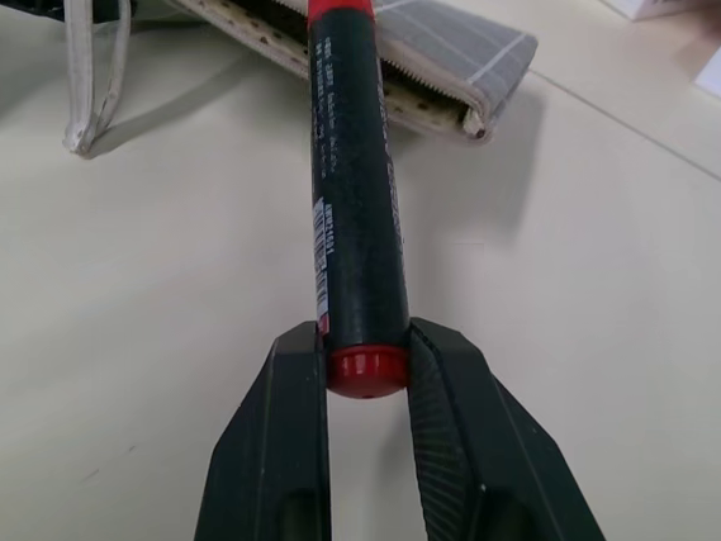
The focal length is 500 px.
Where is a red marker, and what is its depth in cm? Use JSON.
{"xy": [354, 216], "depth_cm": 10.0}
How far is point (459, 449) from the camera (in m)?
0.064
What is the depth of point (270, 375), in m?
0.074
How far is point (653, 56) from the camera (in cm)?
33.3
